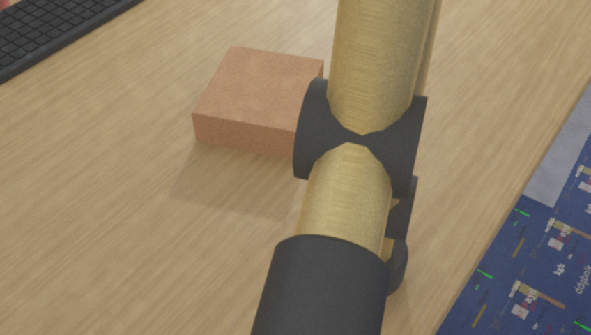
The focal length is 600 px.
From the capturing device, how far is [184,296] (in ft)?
1.805

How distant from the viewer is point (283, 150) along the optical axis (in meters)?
0.662

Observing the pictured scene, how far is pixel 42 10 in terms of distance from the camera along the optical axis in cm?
84.9

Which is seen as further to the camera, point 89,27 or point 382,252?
point 89,27

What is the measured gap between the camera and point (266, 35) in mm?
836

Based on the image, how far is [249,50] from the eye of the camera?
2.418ft

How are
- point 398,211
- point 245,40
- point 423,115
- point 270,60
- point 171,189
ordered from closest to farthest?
point 423,115 < point 398,211 < point 171,189 < point 270,60 < point 245,40

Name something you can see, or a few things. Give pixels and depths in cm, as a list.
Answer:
- box (255, 100): 67.2 cm

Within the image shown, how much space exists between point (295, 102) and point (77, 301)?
30.5 centimetres

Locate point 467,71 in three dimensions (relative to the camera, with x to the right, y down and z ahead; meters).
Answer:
(0.224, -0.125, 0.780)

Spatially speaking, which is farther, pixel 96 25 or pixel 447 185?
pixel 96 25

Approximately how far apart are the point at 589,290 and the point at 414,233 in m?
1.005

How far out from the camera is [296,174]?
0.315 metres

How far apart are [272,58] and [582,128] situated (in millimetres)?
948

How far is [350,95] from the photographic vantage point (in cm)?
28.3

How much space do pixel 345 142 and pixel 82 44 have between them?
2.077 ft

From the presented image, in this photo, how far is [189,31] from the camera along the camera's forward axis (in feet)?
2.762

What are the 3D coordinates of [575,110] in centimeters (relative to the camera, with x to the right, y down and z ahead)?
(63.5, -12.9, 136.1)
